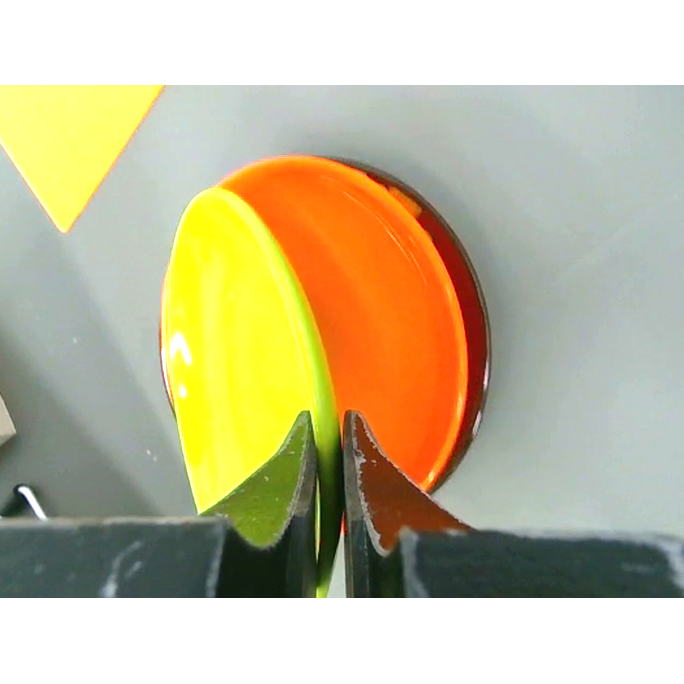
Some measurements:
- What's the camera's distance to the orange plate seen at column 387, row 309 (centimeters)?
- About 17.8 centimeters.
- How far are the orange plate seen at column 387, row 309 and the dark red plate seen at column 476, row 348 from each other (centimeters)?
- About 3.3 centimeters.
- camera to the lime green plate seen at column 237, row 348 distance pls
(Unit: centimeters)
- About 20.9 centimeters.
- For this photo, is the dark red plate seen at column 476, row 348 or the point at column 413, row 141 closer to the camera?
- The dark red plate seen at column 476, row 348.
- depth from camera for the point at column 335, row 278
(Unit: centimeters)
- About 18.2 centimeters.
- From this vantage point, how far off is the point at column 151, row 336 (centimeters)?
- About 27.8 centimeters.
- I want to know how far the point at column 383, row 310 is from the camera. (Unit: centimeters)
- About 17.8 centimeters.
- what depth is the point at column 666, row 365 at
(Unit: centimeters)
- About 17.7 centimeters.
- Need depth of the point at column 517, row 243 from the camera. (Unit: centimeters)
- About 19.5 centimeters.
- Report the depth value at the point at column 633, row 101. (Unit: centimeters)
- About 17.6 centimeters.
